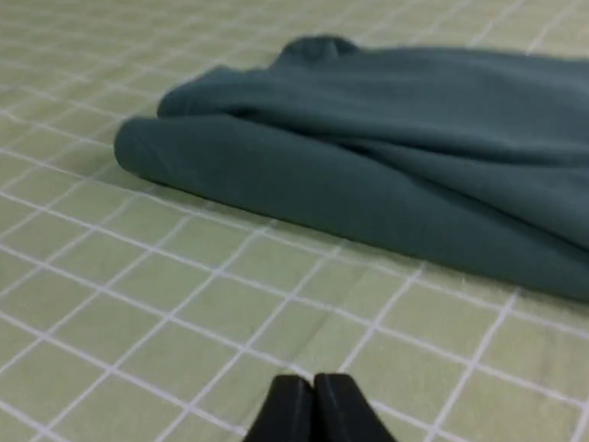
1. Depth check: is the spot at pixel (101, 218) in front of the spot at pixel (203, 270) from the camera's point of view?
Nope.
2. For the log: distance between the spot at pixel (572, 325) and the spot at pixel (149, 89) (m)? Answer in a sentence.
distance from the spot at pixel (572, 325) to the spot at pixel (149, 89) is roughly 0.418 metres
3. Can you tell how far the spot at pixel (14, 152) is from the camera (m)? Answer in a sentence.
Measured from the camera, the spot at pixel (14, 152) is 0.536 metres away.
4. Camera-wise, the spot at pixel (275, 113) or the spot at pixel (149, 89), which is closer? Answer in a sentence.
Between the spot at pixel (149, 89) and the spot at pixel (275, 113), the nearer to the camera turns out to be the spot at pixel (275, 113).
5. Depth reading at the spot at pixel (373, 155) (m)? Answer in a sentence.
Looking through the camera, the spot at pixel (373, 155) is about 0.347 metres away.
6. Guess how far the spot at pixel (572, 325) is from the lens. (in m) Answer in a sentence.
Measured from the camera, the spot at pixel (572, 325) is 0.308 metres away.
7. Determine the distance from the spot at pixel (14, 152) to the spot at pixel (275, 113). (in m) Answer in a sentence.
The straight-line distance between the spot at pixel (14, 152) and the spot at pixel (275, 113) is 0.247 metres.
